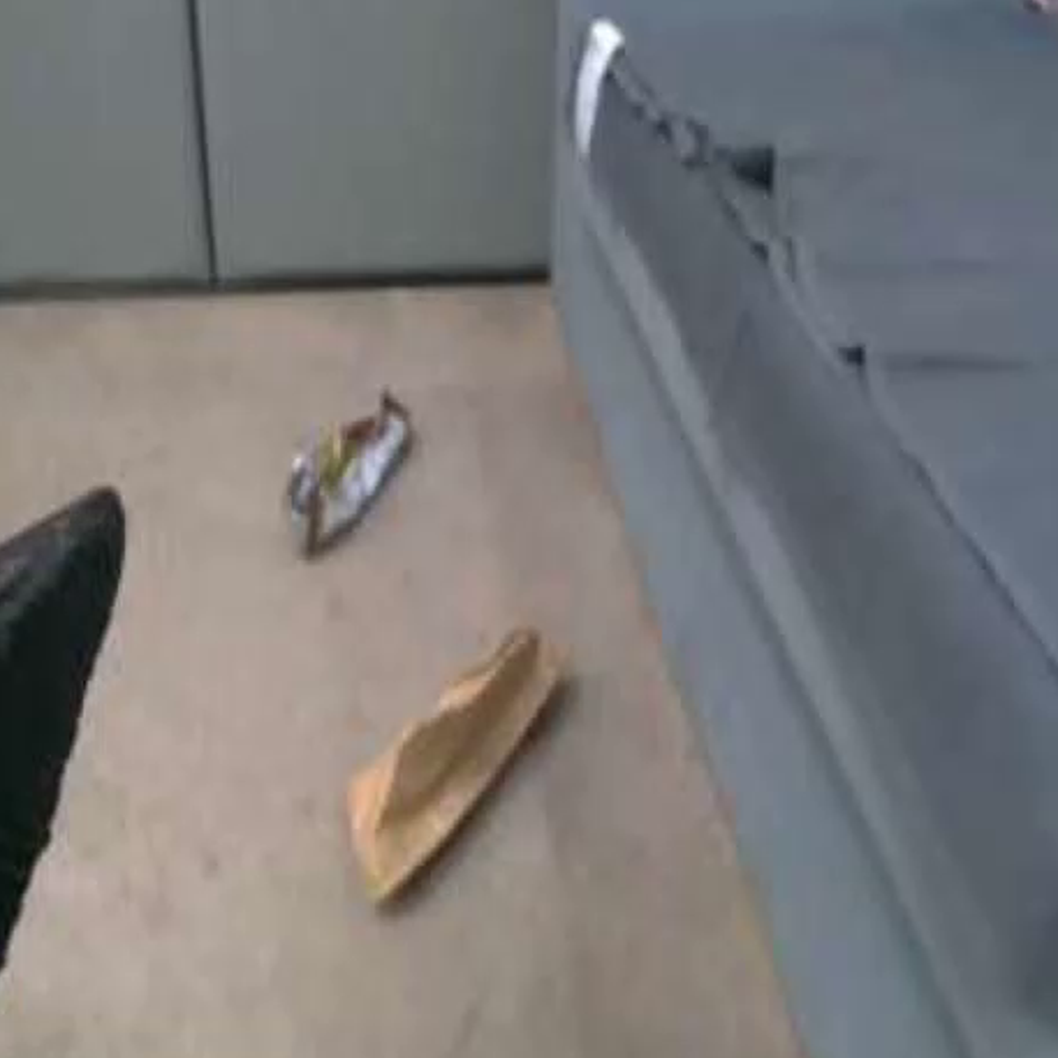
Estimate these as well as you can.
Please check if the brown paper scrap's width goes beyond 6.5 inches. Reply YES or NO.
NO
If you measured the brown paper scrap with a tape, what would you get along its longest side, in inches? Round it. Write numbers in words.
Eight inches
What is the true 3D distance from the brown paper scrap to the wrapper, in inches? Round it. Write numbers in words.
Fourteen inches
Give me the depth of the brown paper scrap. Use inches. Round it. Write numbers in words.
Twenty-nine inches
Find the depth of the wrapper. Use inches. Round it. Write numbers in words.
Forty-one inches
